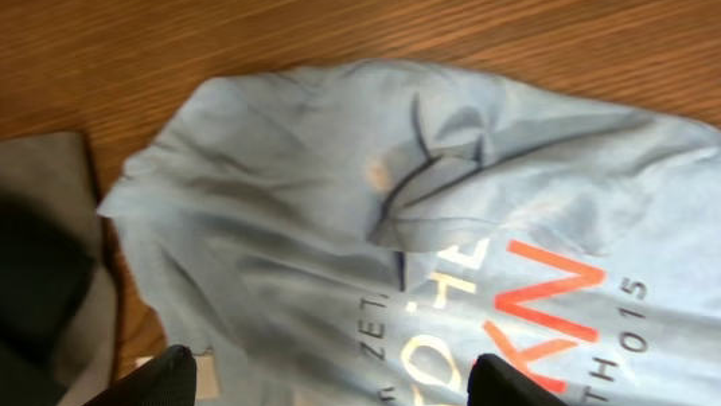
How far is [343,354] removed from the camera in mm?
256

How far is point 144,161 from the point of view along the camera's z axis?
0.785 feet

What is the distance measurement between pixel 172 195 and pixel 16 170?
7.8 cm

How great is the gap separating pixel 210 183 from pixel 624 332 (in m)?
0.25

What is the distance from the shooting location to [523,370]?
0.26m

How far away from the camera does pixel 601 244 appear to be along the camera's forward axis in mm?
250

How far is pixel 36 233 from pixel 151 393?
0.586 ft

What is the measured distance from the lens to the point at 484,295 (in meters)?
0.25

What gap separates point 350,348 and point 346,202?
0.09 metres

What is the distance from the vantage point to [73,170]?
0.22 m

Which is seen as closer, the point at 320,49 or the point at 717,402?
the point at 320,49

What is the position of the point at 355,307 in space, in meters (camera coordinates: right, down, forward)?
(-0.003, 0.060, 0.252)

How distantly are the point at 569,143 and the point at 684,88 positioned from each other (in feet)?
0.21

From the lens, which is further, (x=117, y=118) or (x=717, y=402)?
(x=717, y=402)

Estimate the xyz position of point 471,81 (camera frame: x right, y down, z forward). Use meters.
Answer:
(0.058, -0.064, 0.237)

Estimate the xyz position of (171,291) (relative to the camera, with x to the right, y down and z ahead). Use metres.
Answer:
(-0.111, 0.052, 0.249)

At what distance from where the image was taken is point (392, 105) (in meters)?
0.24

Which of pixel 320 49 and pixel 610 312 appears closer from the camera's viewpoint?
pixel 320 49

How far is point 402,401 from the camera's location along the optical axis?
0.26m

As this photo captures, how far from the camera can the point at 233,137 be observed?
23.9 centimetres

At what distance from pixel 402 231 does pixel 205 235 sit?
11.3cm
